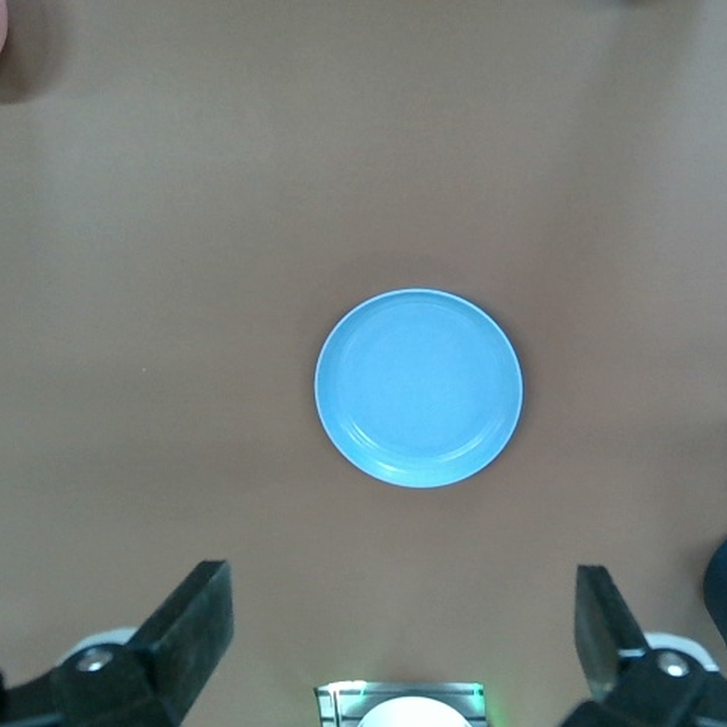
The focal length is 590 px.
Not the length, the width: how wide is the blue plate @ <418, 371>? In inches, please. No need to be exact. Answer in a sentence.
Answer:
In reality, the blue plate @ <418, 371> is 8 inches wide.
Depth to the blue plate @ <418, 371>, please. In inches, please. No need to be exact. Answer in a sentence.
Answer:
Along the camera's viewing axis, the blue plate @ <418, 371> is 23 inches out.
